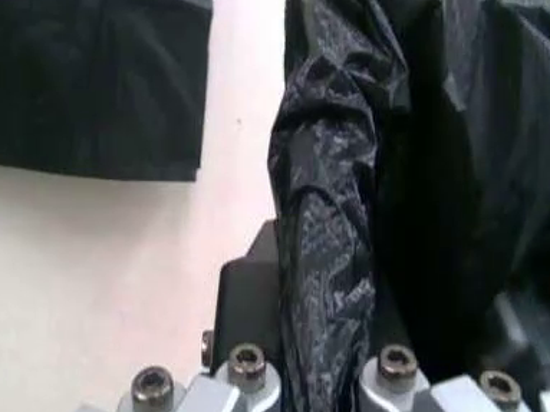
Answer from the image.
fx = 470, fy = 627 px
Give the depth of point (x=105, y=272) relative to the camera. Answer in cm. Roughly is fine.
Approx. 44 centimetres.
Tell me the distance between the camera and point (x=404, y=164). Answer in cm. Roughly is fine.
Approx. 12 centimetres.
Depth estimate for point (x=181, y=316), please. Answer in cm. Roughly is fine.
Approx. 50 centimetres.
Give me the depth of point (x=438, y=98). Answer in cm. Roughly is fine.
Approx. 11 centimetres.
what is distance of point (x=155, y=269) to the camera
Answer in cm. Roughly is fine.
Approx. 47 centimetres.
